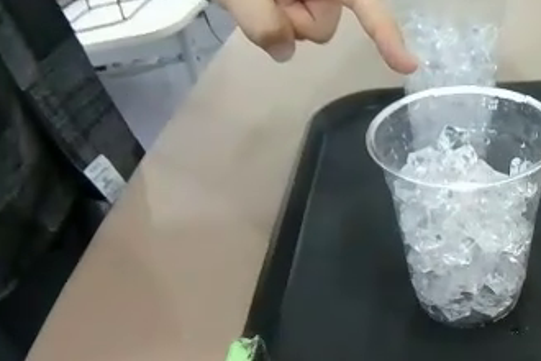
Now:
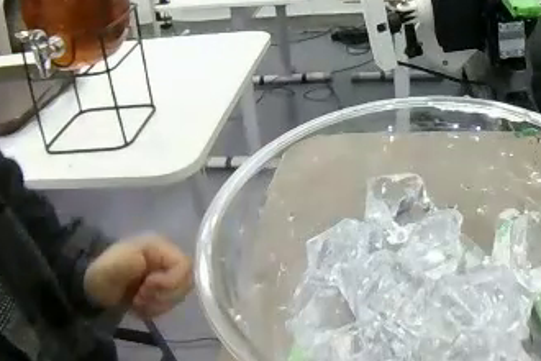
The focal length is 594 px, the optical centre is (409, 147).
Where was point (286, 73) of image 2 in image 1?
hidden
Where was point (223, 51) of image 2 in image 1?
out of view
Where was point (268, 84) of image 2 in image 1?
hidden
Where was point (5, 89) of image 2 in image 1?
hidden
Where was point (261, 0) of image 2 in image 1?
out of view
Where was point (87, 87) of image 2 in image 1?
out of view
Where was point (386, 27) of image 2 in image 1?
out of view
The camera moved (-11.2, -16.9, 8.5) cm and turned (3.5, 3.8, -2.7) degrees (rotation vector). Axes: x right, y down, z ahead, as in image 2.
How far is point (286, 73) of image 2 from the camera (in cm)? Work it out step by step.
In image 1: hidden, so can't triangulate
Estimated depth: about 313.8 cm
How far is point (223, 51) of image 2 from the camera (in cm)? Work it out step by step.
In image 1: out of view, so can't triangulate
Estimated depth: about 106.0 cm
